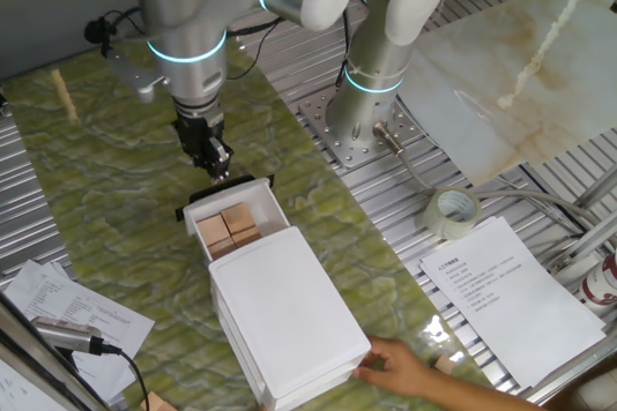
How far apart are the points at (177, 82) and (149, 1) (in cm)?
12.4
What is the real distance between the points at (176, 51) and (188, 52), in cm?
1.5
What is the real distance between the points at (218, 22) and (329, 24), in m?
0.134
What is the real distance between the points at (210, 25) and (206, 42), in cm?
2.2
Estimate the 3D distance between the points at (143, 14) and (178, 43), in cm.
5.1
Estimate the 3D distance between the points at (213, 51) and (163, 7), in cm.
9.8
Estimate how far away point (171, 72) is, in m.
0.678
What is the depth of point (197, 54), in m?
0.649
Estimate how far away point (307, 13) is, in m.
0.612
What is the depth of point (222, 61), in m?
0.696
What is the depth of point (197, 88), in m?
0.701
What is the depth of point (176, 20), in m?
0.599
